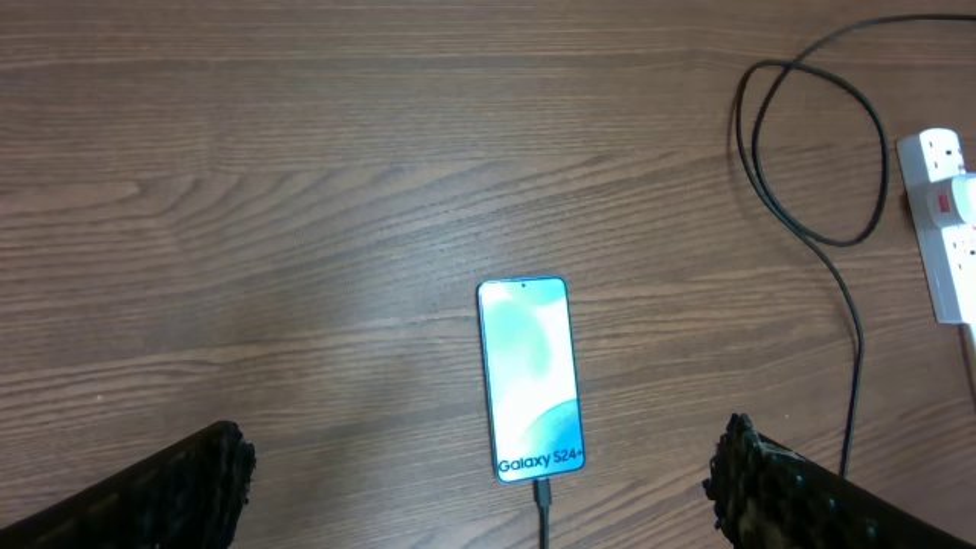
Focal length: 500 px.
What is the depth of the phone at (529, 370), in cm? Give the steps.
Real size ≈ 15.7 cm
Edge pixels: (520, 279), (541, 476)
Apparent size = sqrt((541 - 520)^2 + (476 - 279)^2) = 198 px
Depth = focal length * real size / apparent size = 500 * 15.7 / 198 = 39.6 cm
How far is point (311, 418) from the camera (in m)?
0.359
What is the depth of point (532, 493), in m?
0.394
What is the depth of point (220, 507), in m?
0.087
